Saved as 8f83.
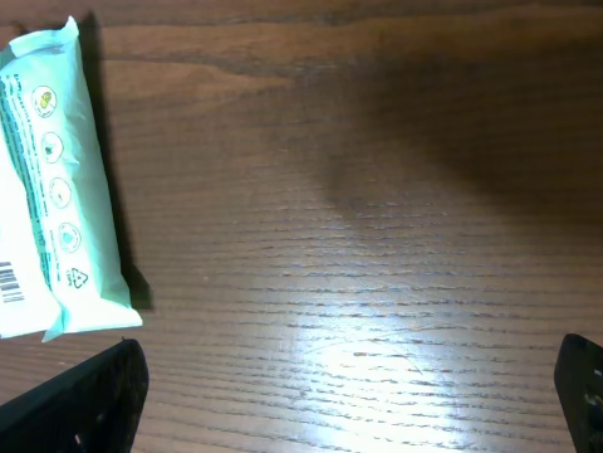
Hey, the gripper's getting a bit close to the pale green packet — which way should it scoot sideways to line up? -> Left
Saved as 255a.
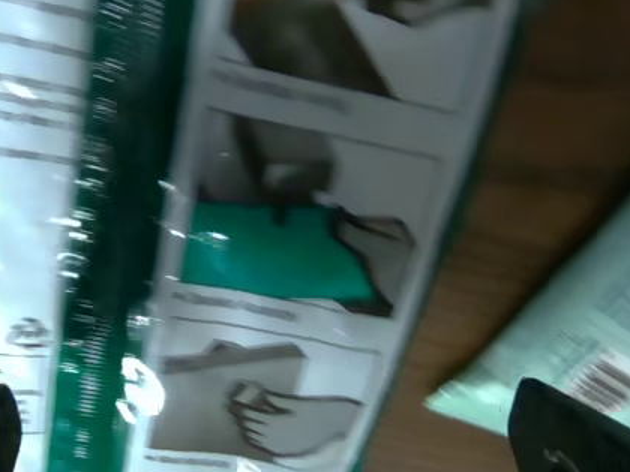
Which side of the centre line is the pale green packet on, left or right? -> Right
